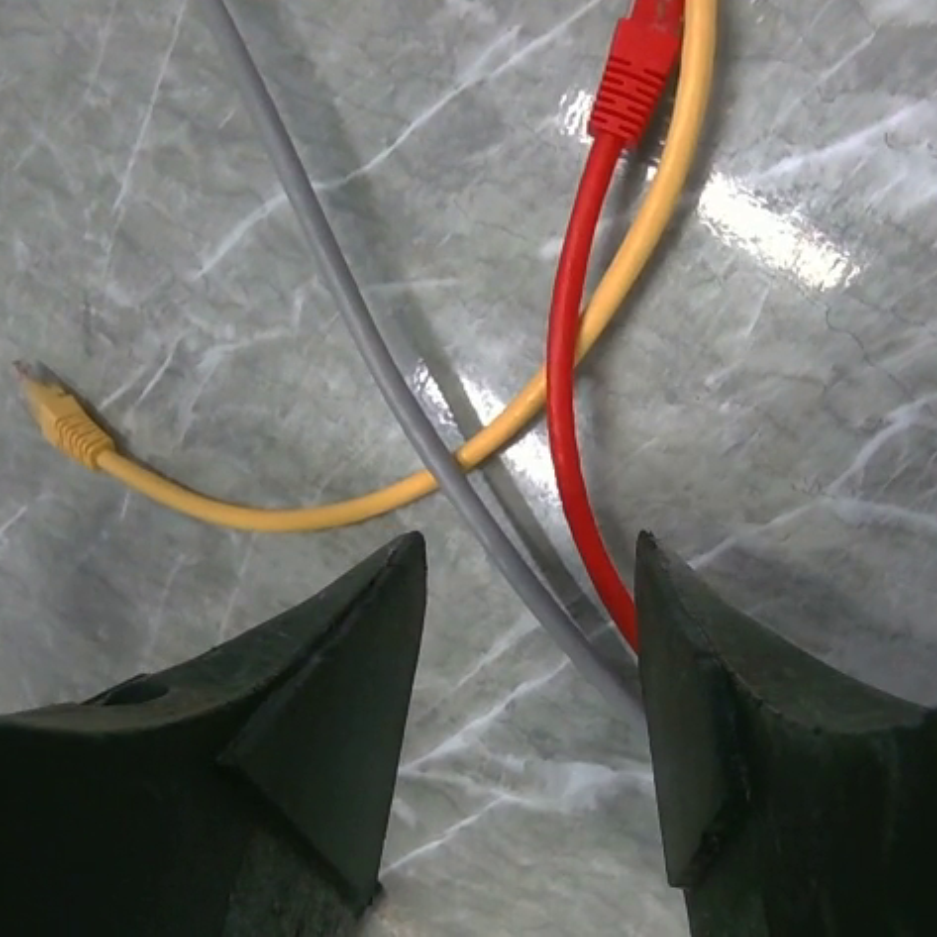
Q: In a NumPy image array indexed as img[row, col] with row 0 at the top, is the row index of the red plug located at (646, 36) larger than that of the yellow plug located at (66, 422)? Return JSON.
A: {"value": "no"}
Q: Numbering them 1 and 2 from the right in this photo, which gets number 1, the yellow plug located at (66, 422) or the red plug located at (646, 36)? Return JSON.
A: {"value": "the red plug"}
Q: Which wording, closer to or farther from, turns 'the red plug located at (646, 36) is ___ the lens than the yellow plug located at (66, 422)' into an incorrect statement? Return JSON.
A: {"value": "farther from"}
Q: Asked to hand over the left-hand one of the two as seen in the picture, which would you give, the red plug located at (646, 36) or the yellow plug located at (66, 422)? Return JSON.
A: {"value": "the yellow plug"}
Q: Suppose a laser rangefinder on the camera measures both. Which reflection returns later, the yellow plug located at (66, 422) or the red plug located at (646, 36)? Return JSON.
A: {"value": "the yellow plug"}
